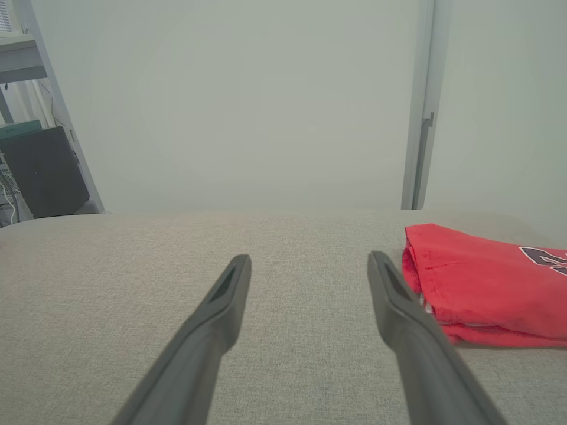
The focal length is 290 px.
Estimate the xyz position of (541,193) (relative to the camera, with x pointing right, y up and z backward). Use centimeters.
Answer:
(71.1, 5.4, -74.9)

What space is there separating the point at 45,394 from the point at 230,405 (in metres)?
0.163

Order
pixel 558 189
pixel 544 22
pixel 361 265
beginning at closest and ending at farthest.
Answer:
pixel 361 265 → pixel 544 22 → pixel 558 189

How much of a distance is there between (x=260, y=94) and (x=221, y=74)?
4.29 inches

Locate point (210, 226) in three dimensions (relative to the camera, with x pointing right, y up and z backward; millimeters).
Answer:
(-122, -25, -498)

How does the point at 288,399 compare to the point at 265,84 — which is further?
the point at 265,84

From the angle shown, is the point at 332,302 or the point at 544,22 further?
the point at 544,22

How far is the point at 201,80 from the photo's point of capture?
80.1 cm

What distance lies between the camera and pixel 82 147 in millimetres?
946

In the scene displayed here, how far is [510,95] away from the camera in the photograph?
678 mm

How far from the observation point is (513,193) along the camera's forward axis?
0.763 m

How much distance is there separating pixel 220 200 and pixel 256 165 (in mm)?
168

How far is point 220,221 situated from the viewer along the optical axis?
52.3 centimetres

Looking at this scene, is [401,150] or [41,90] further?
[41,90]

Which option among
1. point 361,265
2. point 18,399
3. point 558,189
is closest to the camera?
point 18,399

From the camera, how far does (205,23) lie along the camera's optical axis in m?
0.745

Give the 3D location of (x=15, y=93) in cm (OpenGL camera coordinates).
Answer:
(-226.4, 100.3, -261.0)

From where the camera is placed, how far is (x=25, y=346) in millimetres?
287

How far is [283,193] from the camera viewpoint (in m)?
0.885

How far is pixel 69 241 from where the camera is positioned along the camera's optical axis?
49.8cm

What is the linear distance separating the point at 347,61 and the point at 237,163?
1.298 feet

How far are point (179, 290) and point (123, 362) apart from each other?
94 millimetres

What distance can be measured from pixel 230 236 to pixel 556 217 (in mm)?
916
